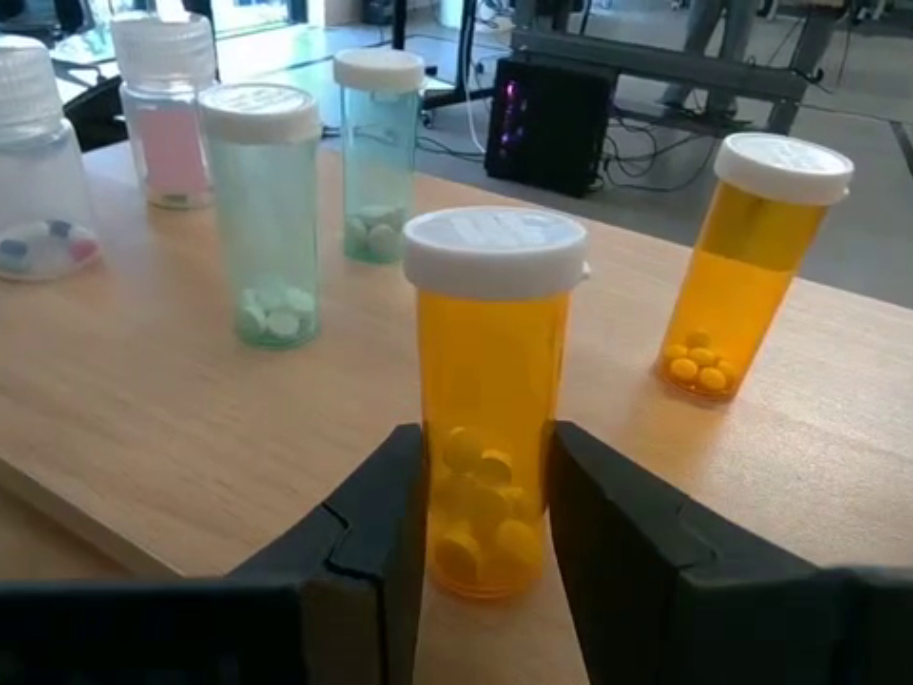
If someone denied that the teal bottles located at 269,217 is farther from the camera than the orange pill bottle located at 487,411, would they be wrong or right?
wrong
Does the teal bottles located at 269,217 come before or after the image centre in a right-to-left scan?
after
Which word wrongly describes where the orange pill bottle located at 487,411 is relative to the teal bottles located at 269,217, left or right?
left
